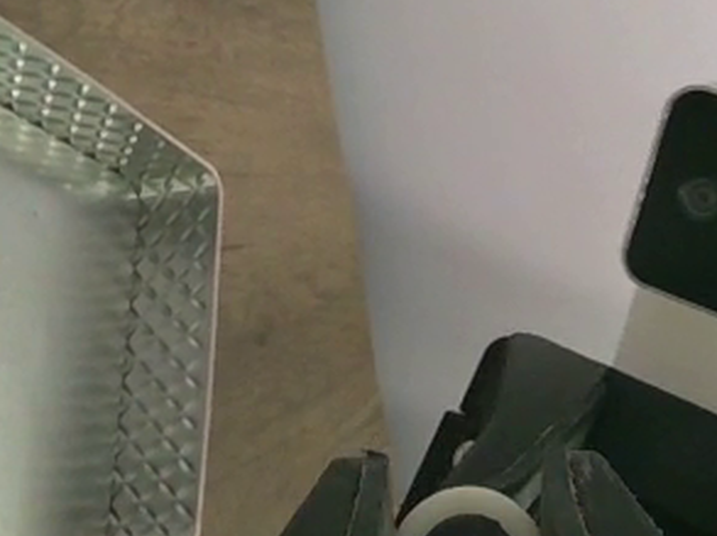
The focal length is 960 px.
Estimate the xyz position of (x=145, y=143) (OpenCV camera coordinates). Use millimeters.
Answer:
(-94, -56, 435)

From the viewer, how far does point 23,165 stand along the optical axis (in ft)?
1.334

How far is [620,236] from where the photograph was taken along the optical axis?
709 millimetres

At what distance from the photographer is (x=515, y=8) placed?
2.332 ft

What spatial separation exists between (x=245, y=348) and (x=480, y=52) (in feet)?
1.014

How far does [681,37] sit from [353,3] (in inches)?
10.18

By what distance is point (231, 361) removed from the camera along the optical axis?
546 mm

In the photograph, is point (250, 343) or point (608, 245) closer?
point (250, 343)

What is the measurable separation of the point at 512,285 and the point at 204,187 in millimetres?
343

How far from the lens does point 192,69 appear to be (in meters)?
0.540

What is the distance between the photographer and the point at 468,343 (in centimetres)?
76.2

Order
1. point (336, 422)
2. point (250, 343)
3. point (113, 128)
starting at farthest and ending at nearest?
1. point (336, 422)
2. point (250, 343)
3. point (113, 128)

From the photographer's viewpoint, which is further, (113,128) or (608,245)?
(608,245)

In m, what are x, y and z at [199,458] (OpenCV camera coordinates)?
(-0.065, 0.078, 0.420)

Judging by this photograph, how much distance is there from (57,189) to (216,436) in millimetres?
165

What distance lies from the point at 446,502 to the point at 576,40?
66.5 cm

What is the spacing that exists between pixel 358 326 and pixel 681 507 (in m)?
0.540

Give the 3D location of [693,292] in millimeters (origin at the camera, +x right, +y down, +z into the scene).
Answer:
(64, 5, 180)

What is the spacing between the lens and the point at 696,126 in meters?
0.177

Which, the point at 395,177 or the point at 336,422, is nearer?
the point at 336,422

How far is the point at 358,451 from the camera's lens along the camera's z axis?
0.684 m

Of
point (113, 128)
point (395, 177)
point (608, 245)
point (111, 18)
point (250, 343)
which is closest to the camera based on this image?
point (113, 128)

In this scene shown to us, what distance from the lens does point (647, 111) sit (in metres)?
0.700
